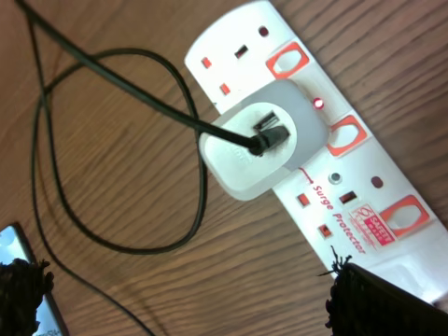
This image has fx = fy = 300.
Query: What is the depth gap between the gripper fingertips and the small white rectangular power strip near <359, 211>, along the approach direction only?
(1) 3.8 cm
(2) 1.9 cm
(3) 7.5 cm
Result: 3
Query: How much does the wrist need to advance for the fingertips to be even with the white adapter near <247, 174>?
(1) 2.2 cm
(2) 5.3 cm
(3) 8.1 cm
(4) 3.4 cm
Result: 3
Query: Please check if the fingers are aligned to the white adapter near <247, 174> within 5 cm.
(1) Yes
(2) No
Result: 1
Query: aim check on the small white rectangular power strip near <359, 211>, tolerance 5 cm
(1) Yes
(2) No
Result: 2
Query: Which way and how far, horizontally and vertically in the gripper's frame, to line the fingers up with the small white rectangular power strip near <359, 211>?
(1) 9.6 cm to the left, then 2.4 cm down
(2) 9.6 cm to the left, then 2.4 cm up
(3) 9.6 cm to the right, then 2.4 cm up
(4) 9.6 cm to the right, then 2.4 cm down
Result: 4
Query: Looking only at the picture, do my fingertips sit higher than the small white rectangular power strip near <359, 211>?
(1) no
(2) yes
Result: 1
